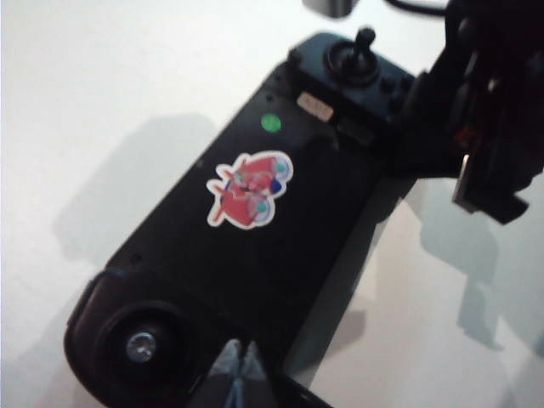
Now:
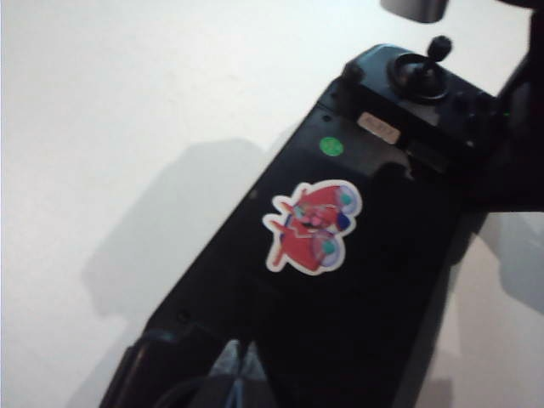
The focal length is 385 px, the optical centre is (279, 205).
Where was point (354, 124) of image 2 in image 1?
[292, 103]
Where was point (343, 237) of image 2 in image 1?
[275, 199]
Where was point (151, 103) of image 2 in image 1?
[115, 80]
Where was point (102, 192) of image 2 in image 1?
[70, 159]
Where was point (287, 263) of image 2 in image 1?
[225, 220]
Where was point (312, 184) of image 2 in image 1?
[251, 154]
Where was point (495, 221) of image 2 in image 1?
[422, 187]
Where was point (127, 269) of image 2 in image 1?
[92, 224]
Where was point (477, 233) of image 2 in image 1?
[403, 197]
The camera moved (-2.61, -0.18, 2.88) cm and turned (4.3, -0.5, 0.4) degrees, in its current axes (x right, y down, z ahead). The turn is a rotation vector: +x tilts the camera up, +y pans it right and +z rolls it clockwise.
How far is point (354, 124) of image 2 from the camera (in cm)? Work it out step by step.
Match in image 1: (292, 103)
Lens distortion: small
Corrected for the turn = (292, 103) rotated by (-4.3, 0.5, -0.4) degrees = (295, 133)
Shift in x = 295 - 354 = -59 px
Pixels from centre = 295 - 279 = 16 px
Depth = (focal length × move right - pixels from centre × move ahead) / shift = (385 × (-2.61) - 16 × 2.88) / (-59) = (-1004.85 - 46.08) / (-59) = -1050.93 / (-59) = 17.8 cm
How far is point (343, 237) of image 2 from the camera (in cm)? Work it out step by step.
Match in image 1: (275, 199)
Lens distortion: small
Corrected for the turn = (275, 199) rotated by (-4.3, 0.5, -0.4) degrees = (278, 228)
Shift in x = 278 - 343 = -65 px
Pixels from centre = 278 - 279 = -1 px
Depth = (focal length × move right - pixels from centre × move ahead) / shift = (385 × (-2.61) - (-1) × 2.88) / (-65) = (-1004.85 - (-2.88)) / (-65) = -1001.97 / (-65) = 15.4 cm
